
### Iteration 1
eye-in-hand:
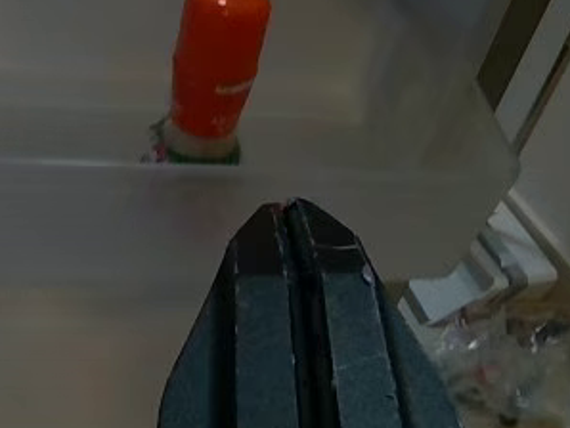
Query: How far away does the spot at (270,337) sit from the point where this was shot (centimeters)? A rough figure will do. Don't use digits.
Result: eight centimetres
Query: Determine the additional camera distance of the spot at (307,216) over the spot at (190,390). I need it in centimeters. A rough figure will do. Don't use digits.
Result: two centimetres

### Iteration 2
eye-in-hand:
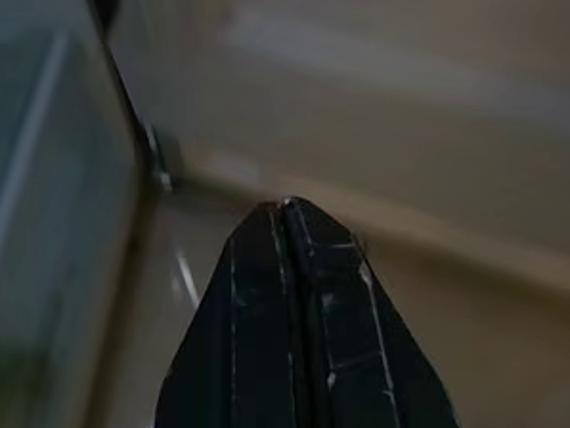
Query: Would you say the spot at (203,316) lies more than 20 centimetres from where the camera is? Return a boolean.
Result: false
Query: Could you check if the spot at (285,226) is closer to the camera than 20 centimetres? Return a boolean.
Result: true
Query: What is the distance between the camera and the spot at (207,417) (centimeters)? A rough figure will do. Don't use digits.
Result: seven centimetres
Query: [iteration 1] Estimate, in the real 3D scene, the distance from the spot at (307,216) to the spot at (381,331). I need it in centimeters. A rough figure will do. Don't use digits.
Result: two centimetres
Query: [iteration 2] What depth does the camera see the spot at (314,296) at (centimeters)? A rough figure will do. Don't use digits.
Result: eight centimetres
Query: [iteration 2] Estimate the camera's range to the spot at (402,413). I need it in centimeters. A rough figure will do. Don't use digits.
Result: seven centimetres
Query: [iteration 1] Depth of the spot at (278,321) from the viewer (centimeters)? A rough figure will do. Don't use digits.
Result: eight centimetres
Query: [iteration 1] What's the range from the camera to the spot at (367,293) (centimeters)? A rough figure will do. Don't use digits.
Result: nine centimetres
